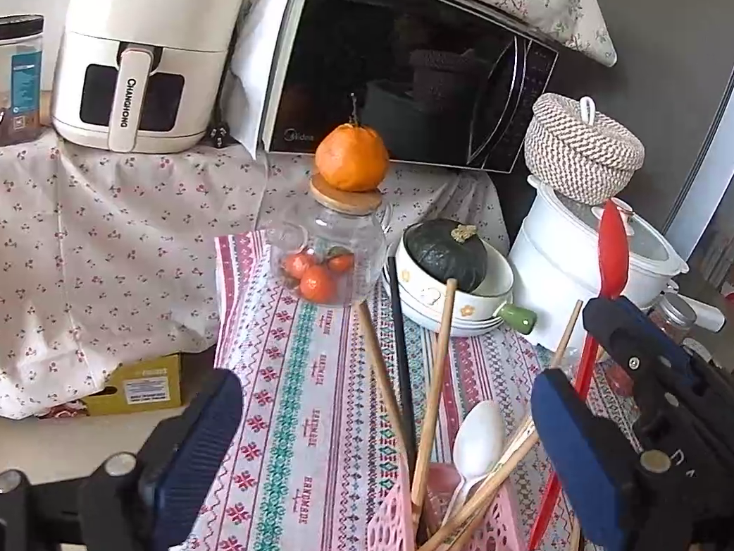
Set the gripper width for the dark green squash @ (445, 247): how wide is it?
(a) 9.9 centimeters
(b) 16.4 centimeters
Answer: (a) 9.9 centimeters
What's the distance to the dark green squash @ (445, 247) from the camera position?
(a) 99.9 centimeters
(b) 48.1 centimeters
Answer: (b) 48.1 centimeters
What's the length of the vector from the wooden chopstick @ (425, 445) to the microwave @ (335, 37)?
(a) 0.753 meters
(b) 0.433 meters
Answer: (b) 0.433 meters
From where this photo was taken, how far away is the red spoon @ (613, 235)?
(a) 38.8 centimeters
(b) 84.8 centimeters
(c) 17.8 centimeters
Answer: (c) 17.8 centimeters
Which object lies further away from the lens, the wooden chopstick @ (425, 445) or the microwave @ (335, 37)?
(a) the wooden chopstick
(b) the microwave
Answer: (b) the microwave
